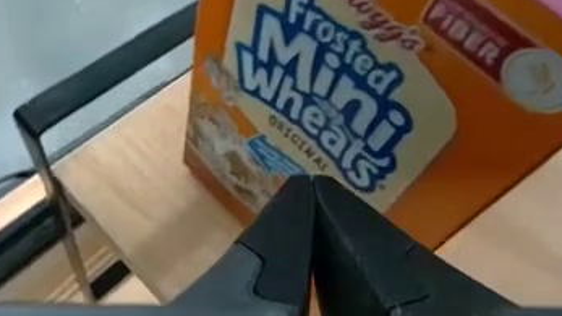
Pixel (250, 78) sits 4.8 in from the camera.
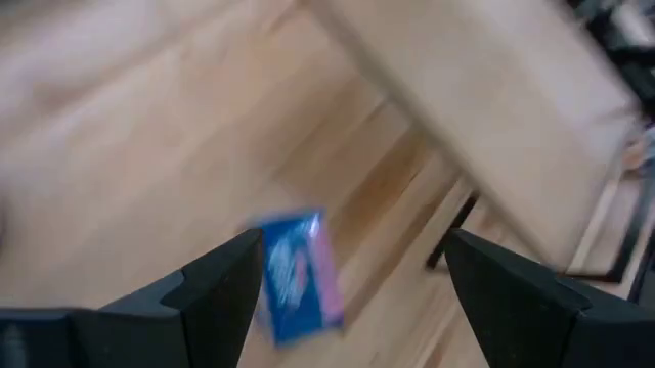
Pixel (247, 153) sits 12.6 in from the camera.
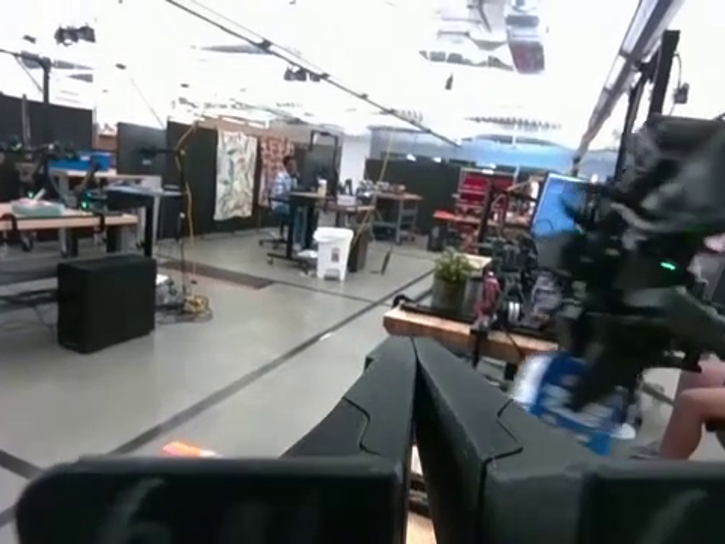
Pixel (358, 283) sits 226.0 in from the camera.
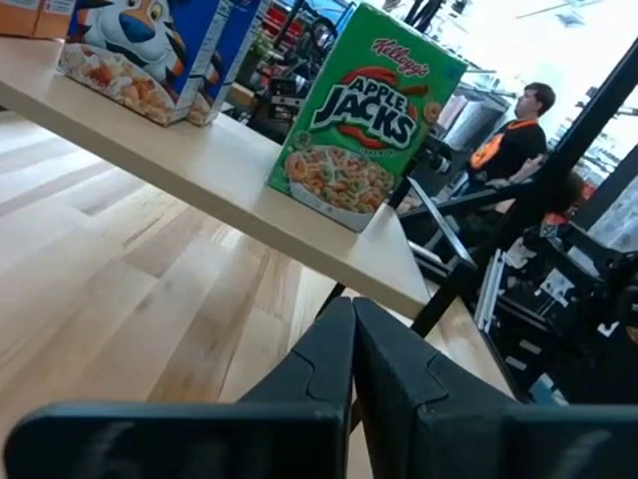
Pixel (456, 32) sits 177.9 in from the camera.
